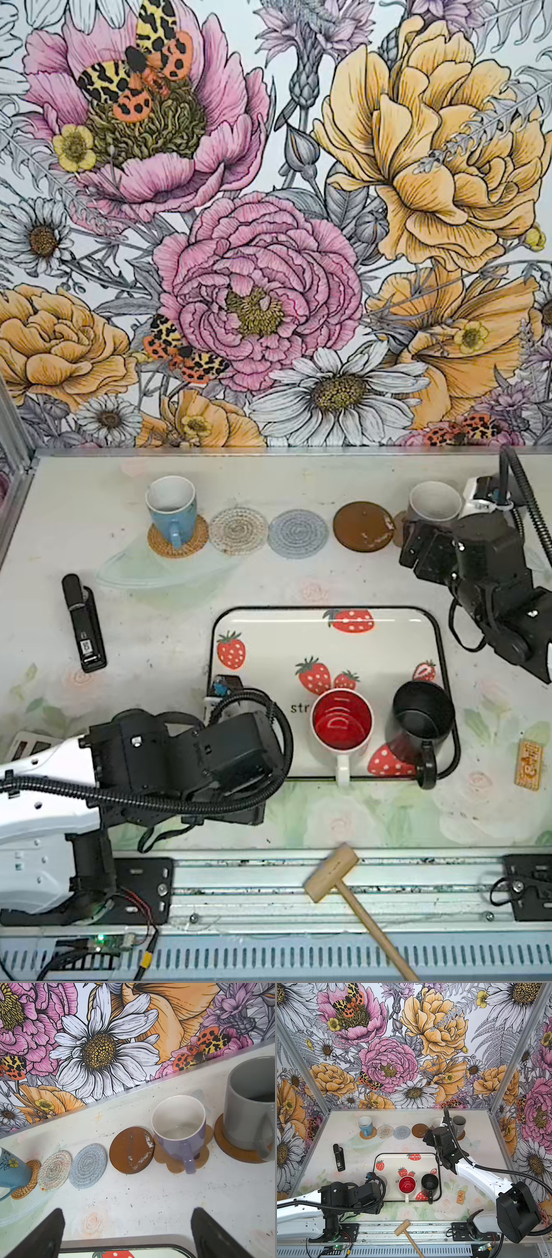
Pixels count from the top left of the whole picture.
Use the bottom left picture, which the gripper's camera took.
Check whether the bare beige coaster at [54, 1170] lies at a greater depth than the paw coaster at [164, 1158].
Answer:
Yes.
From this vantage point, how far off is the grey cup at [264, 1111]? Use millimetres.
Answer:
Approx. 196 millimetres.
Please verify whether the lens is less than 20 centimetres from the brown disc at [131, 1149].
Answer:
No.
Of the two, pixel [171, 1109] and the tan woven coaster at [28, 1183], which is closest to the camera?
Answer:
Pixel [171, 1109].
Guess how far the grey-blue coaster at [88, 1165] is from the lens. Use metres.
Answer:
Approx. 0.371 metres.
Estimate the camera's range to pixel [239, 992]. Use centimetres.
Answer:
Approx. 36.2 centimetres.
